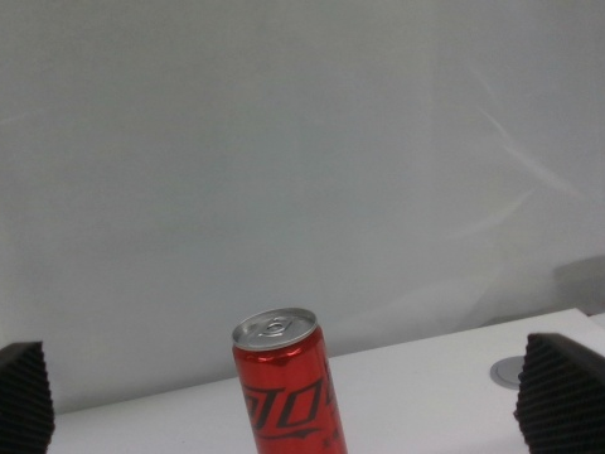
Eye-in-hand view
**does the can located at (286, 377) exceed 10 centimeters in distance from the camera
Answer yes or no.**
Yes.

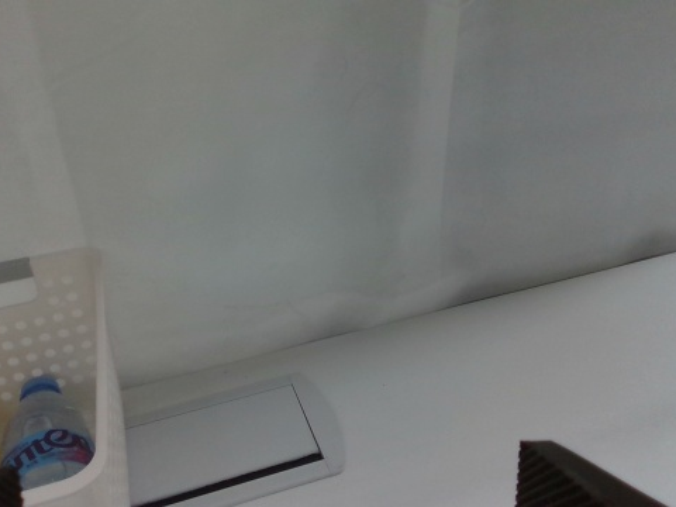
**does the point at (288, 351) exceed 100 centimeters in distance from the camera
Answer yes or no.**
No.

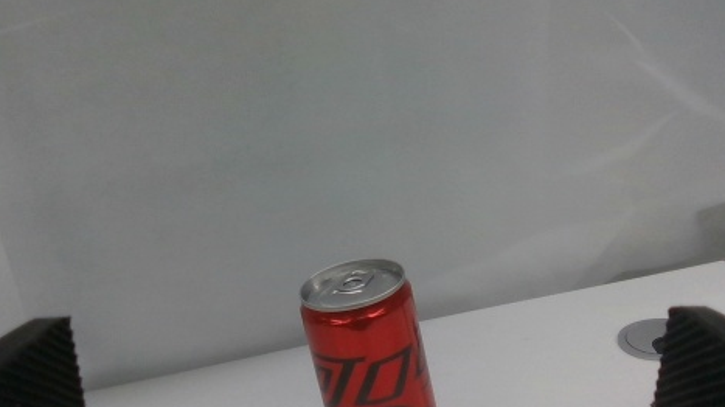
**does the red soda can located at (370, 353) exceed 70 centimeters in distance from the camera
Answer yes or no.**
No.

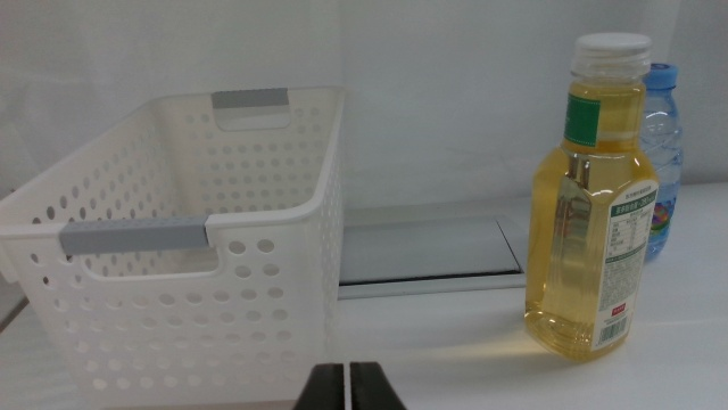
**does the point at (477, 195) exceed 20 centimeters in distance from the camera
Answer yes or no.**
Yes.

